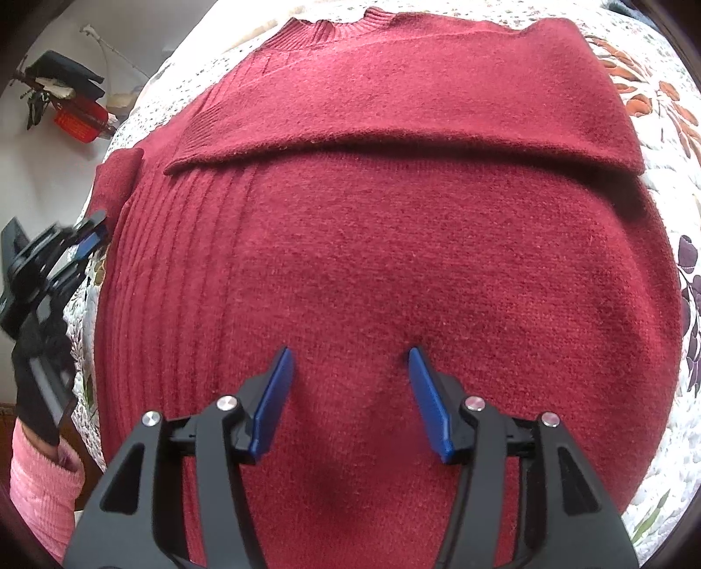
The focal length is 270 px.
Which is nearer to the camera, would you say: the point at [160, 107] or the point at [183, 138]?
the point at [183, 138]
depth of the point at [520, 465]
0.058 metres
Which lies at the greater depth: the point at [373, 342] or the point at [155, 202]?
the point at [155, 202]
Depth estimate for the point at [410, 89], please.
0.137 metres
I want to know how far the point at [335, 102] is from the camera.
0.151 metres
